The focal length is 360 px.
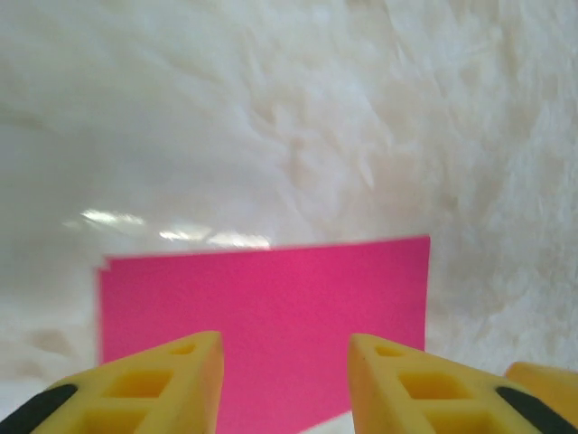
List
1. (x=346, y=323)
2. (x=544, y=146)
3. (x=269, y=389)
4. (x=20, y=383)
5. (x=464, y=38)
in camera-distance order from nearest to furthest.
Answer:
1. (x=20, y=383)
2. (x=269, y=389)
3. (x=346, y=323)
4. (x=464, y=38)
5. (x=544, y=146)

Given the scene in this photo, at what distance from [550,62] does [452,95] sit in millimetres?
155

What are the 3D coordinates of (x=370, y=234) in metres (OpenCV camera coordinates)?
(0.048, 0.008, 0.196)

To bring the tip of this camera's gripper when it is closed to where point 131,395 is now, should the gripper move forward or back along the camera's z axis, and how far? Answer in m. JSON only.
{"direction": "back", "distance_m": 0.021}

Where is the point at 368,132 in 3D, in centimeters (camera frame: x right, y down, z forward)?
(4.6, -4.7, 18.9)

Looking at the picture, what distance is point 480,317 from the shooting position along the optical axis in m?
0.274

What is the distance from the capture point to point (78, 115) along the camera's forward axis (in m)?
0.114

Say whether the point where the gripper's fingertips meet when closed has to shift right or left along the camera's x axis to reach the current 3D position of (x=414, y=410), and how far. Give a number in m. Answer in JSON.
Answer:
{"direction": "right", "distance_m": 0.021}

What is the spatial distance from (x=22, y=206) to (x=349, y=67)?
0.151 m

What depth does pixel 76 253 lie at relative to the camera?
0.117 m

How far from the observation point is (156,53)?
0.125 meters

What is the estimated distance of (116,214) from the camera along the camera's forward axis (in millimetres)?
123

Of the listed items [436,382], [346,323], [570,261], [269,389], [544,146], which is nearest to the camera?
[436,382]

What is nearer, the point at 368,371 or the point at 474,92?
the point at 368,371

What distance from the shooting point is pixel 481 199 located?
0.260 metres

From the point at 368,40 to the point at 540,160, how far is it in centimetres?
22.8

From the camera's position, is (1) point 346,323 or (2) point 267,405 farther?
(1) point 346,323

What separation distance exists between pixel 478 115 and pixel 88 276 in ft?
0.845

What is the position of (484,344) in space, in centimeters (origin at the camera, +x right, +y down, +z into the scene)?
(16.1, 10.0, 28.2)

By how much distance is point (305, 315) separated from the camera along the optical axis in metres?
0.175

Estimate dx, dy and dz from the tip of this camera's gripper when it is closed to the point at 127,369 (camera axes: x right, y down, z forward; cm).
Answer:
(-3.2, -0.4, -2.3)

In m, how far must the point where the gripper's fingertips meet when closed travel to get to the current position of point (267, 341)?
0.073

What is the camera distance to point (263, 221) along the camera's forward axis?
0.157m

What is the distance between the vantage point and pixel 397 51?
0.196m

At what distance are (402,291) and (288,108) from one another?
0.130 metres

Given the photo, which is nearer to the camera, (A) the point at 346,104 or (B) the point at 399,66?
(A) the point at 346,104

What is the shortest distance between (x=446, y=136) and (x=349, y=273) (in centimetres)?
11.6
